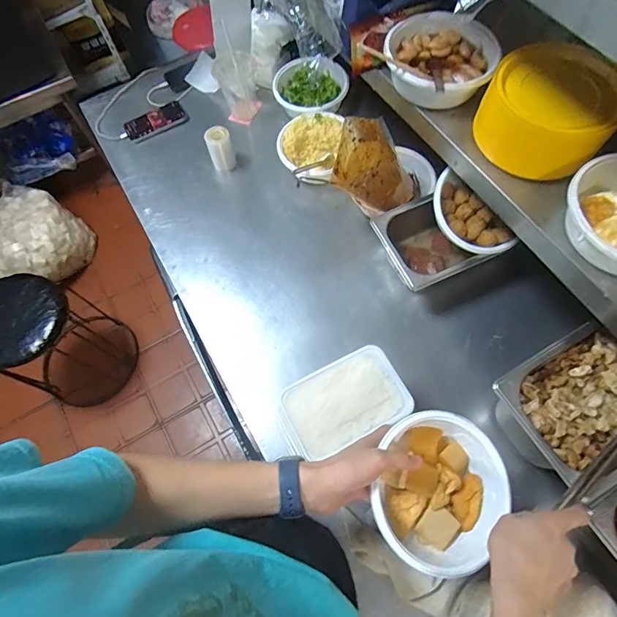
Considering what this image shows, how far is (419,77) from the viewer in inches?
23.23

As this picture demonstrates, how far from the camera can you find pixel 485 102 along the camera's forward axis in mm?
583

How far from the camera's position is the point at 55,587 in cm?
22.5

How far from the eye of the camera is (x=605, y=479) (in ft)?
1.664

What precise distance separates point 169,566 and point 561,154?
63.0 centimetres

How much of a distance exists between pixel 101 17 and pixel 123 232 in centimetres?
115.7

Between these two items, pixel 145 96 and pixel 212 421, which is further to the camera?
pixel 212 421

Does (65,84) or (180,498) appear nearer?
(180,498)

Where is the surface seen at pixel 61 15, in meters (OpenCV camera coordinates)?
(-1.160, -1.376, 1.925)

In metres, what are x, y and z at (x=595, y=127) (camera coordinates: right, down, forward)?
(0.361, -0.227, 0.515)

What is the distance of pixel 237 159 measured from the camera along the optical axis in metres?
0.917

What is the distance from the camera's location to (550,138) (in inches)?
21.35

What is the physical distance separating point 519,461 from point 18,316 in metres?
1.275

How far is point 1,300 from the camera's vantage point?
1.175 m

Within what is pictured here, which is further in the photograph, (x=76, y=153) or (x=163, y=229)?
(x=76, y=153)

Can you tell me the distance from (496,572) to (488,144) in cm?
54.2

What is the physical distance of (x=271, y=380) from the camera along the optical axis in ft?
2.428

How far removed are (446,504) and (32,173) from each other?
1894 mm

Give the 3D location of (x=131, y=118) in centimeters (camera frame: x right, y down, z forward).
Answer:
(-43.9, -47.0, 101.5)

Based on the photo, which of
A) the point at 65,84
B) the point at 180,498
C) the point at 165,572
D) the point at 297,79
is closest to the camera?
the point at 165,572

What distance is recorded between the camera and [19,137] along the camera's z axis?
5.112 feet

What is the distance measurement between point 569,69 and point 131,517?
0.742 metres

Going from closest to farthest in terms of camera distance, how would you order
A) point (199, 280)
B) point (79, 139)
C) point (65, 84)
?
point (199, 280) → point (65, 84) → point (79, 139)
